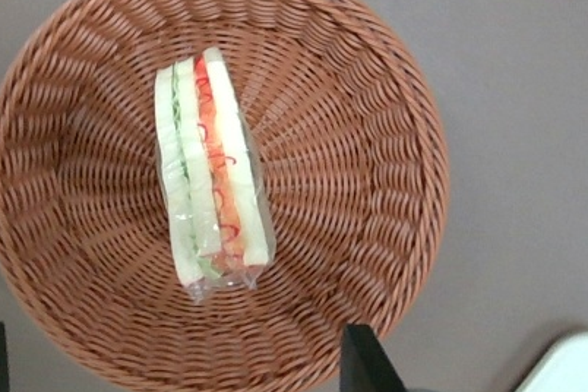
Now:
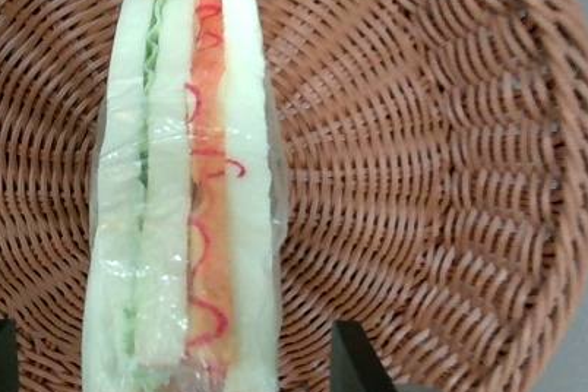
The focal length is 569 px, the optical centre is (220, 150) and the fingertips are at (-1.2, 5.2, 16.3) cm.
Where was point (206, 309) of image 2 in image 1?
[228, 227]
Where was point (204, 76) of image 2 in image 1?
[206, 118]
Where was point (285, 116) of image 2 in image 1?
[259, 130]
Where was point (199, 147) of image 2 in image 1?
[211, 153]
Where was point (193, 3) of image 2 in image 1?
[193, 79]
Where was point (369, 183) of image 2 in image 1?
[319, 160]
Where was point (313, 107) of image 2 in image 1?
[275, 122]
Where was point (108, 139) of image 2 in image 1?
[164, 160]
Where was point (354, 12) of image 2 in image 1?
[288, 62]
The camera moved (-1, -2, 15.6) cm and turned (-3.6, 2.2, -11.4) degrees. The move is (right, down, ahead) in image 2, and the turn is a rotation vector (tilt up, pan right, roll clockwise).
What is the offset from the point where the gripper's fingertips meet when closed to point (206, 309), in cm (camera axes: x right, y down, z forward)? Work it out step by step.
Same point in image 1: (228, 227)
Lens distortion: small
Corrected for the turn = (228, 227) rotated by (3.6, -2.2, 11.4) degrees = (195, 189)
Parallax in y = 189 - 309 = -120 px
Pixels from centre = 189 - 150 = 39 px
Depth = (focal length * move down - pixels from centre * move ahead) / parallax = (569 * (-2) - 39 * 15.6) / (-120) = (-1138 - 608.4) / (-120) = -1746.4 / (-120) = 14.6 cm
Right of the camera = (x - centre x) * depth / focal length = (206 - 220) * 14.6 / 569 = -0.4 cm
Down from the camera = (y - centre y) * depth / focal length = (309 - 150) * 14.6 / 569 = 4.1 cm
Offset = (right, down, depth) - fingertips = (-0.4, 4.1, 14.6) - (-1.2, 5.2, 16.3) = (0.8, -1.1, -1.7) cm
Would the fingertips close on that exact spot? maybe
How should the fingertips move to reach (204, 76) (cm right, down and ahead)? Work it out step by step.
Same point in image 1: (206, 118)
Lens distortion: small
Corrected for the turn = (206, 118) rotated by (3.6, -2.2, 11.4) degrees = (194, 78)
Parallax in x = 194 - 204 = -10 px
Pixels from centre = 194 - 220 = -26 px
Depth = (focal length * move right - pixels from centre * move ahead) / parallax = (569 * (-1) - (-26) * 15.6) / (-10) = (-569 - (-405.6)) / (-10) = -163.4 / (-10) = 16.3 cm
Right of the camera = (x - centre x) * depth / focal length = (204 - 220) * 16.3 / 569 = -0.5 cm
Down from the camera = (y - centre y) * depth / focal length = (76 - 150) * 16.3 / 569 = -2.1 cm
Offset = (right, down, depth) - fingertips = (-0.5, -2.1, 16.3) - (-1.2, 5.2, 16.3) = (0.7, -7.3, 0.0) cm
Would the fingertips close on that exact spot? no
